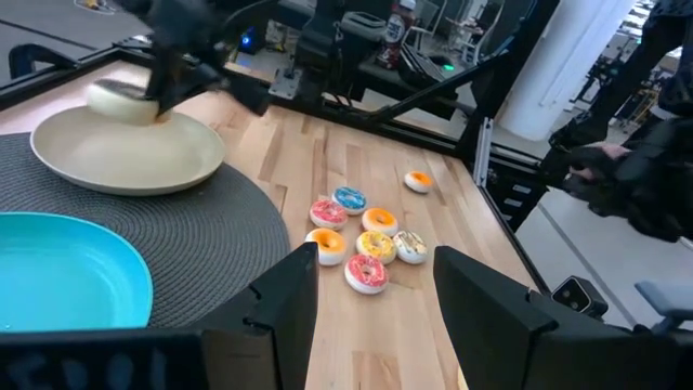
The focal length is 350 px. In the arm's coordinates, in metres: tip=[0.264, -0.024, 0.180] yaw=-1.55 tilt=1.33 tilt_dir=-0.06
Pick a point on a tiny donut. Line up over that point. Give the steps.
Tiny donut: pixel (364, 269)
Spot straight below the gripper: below the picture
Gap right in the picture ~ 0.064 m
Gap up in the picture ~ 0.182 m
Picture right, in the arm's axes = (cos(yaw), sin(yaw)) = (cos(-1.55), sin(-1.55)) = (0.021, -1.000)
Picture up, in the arm's axes = (-sin(yaw), cos(yaw)) = (1.000, 0.021)
Move = gap right * picture right + gap up * picture up = 0.064 * (0.021, -1.000) + 0.182 * (1.000, 0.021) = (0.183, -0.060) m
New position = tip + move = (0.264, -0.024) + (0.183, -0.060) = (0.447, -0.084) m
Length of the move = sqrt(0.183**2 + (-0.060)**2) = 0.193 m
Lined up before the move (within 0.02 m)? 0.193 >= 0.02, so no
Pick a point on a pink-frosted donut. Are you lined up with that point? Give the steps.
Pink-frosted donut: pixel (328, 212)
Spot straight below the gripper: below the picture
Gap right in the picture ~ 0.021 m
Gap up in the picture ~ 0.267 m
Picture right, in the arm's axes = (cos(yaw), sin(yaw)) = (cos(-1.55), sin(-1.55)) = (0.021, -1.000)
Picture up, in the arm's axes = (-sin(yaw), cos(yaw)) = (1.000, 0.021)
Move = gap right * picture right + gap up * picture up = 0.021 * (0.021, -1.000) + 0.267 * (1.000, 0.021) = (0.267, -0.015) m
New position = tip + move = (0.264, -0.024) + (0.267, -0.015) = (0.531, -0.039) m
Length of the move = sqrt(0.267**2 + (-0.015)**2) = 0.267 m
Lined up (within 0.02 m)? 0.267 >= 0.02, so no
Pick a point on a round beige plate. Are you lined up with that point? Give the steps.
Round beige plate: pixel (119, 158)
Spot straight below the gripper: below the picture
Gap right in the picture ~ -0.232 m
Gap up in the picture ~ 0.281 m
Picture right, in the arm's axes = (cos(yaw), sin(yaw)) = (cos(-1.55), sin(-1.55)) = (0.021, -1.000)
Picture up, in the arm's axes = (-sin(yaw), cos(yaw)) = (1.000, 0.021)
Move = gap right * picture right + gap up * picture up = -0.232 * (0.021, -1.000) + 0.281 * (1.000, 0.021) = (0.276, 0.238) m
New position = tip + move = (0.264, -0.024) + (0.276, 0.238) = (0.540, 0.214) m
Length of the move = sqrt(0.276**2 + 0.238**2) = 0.364 m
Lined up (within 0.02 m)? 0.364 >= 0.02, so no
